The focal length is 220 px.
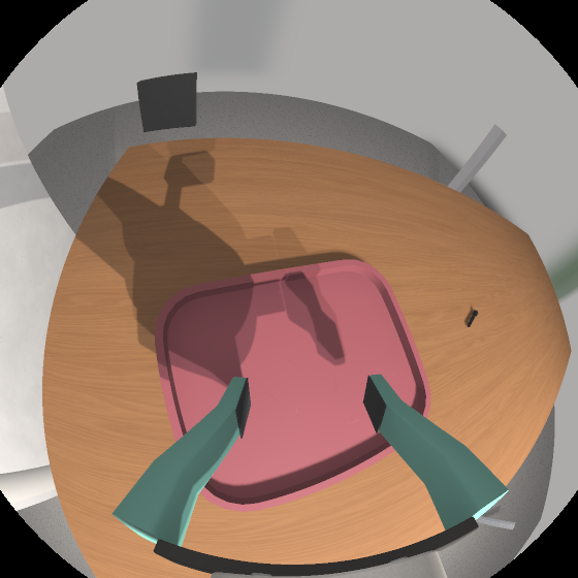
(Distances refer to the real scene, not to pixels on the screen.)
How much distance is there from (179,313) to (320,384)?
120 millimetres

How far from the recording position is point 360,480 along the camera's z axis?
0.398ft

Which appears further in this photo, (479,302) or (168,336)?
(479,302)

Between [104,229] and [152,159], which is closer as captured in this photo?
[104,229]

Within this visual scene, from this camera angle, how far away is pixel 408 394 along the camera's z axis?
0.520ft

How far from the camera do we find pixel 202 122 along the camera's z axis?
1937mm

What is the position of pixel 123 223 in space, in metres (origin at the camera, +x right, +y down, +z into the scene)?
(-0.176, -0.070, 0.179)

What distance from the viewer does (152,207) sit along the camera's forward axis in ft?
0.639

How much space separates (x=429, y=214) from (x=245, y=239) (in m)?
0.310

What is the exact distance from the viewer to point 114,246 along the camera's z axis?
0.545 ft

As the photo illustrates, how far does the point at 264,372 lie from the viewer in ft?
0.484

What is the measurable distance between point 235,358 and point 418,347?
170 millimetres

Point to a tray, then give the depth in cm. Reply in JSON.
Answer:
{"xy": [291, 373], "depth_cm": 15.1}

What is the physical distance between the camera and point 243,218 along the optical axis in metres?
0.210

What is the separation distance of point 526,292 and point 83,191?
2739mm

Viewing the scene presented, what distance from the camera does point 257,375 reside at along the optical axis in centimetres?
14.6

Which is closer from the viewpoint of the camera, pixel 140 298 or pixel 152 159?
pixel 140 298

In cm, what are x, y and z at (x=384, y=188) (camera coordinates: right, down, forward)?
(15.1, -15.9, 29.9)
